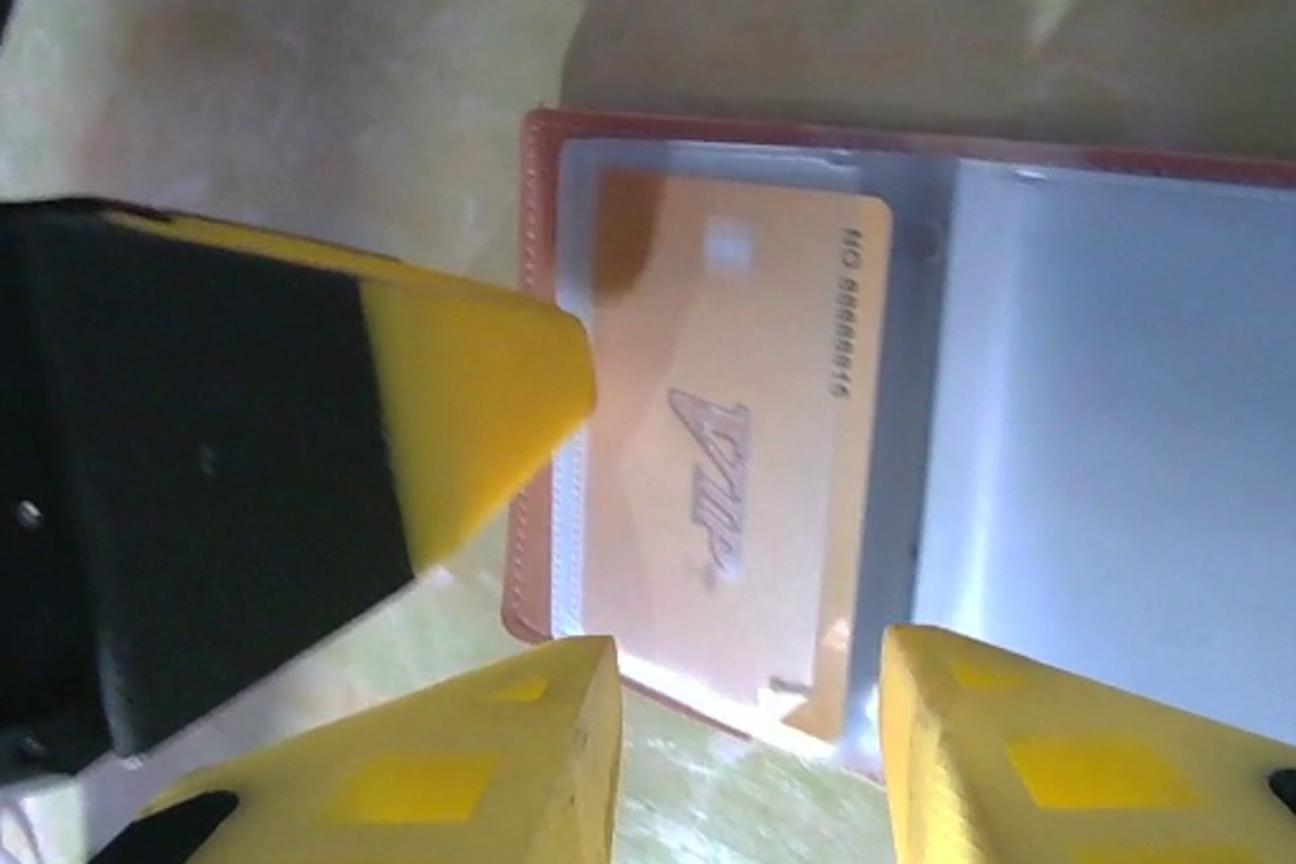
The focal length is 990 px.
Q1. Okay, and how long is the pale yellow credit card?
A1. 83 millimetres.

Q2. what depth is the pale yellow credit card at
A2. 153 millimetres.

